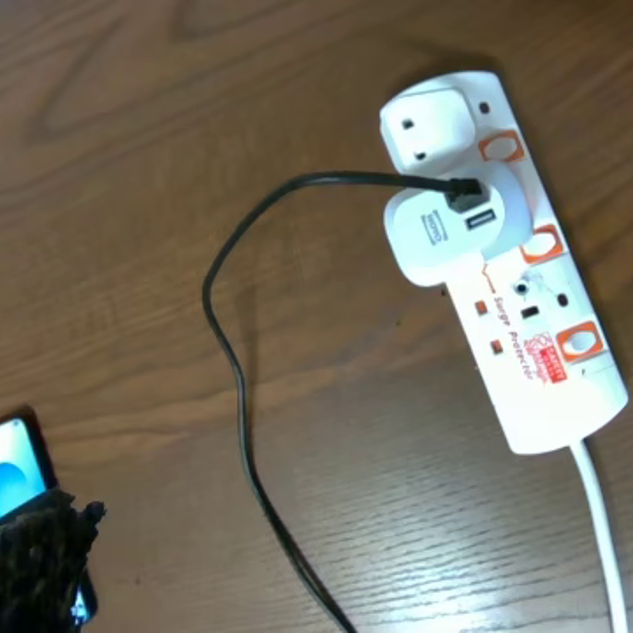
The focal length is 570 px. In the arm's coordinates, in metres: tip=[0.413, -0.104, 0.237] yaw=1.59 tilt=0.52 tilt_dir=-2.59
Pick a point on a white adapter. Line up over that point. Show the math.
White adapter: pixel (500, 257)
Where the gripper would land: (465, 381)
Error right in the image ≈ 0.020 m
Error up in the image ≈ 0.069 m
Image right, in the arm's axes = (cos(yaw), sin(yaw)) = (cos(1.59), sin(1.59)) = (-0.019, 1.000)
Image up, in the arm's axes = (-sin(yaw), cos(yaw)) = (-1.000, -0.019)
Move = error right · image right + error up · image up = 0.020 · (-0.019, 1.000) + 0.069 · (-1.000, -0.019) = (-0.069, 0.019) m
New position = tip + move = (0.413, -0.104) + (-0.069, 0.019) = (0.344, -0.085) m
Distance to move = √((-0.069)² + 0.019²) = 0.072 m
Lined up to begin with (within 0.02 m)? 0.072 ≥ 0.02, so no
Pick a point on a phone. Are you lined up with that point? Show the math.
Phone: pixel (4, 454)
Where the gripper would land: (465, 381)
Error right in the image ≈ -0.336 m
Error up in the image ≈ -0.068 m
Image right, in the arm's axes = (cos(yaw), sin(yaw)) = (cos(1.59), sin(1.59)) = (-0.019, 1.000)
Image up, in the arm's axes = (-sin(yaw), cos(yaw)) = (-1.000, -0.019)
Move = error right · image right + error up · image up = -0.336 · (-0.019, 1.000) + (-0.068) · (-1.000, -0.019) = (0.074, -0.335) m
New position = tip + move = (0.413, -0.104) + (0.074, -0.335) = (0.487, -0.439) m
Distance to move = √(0.074² + (-0.335)²) = 0.343 m
Lined up (within 0.02 m)? 0.343 ≥ 0.02, so no
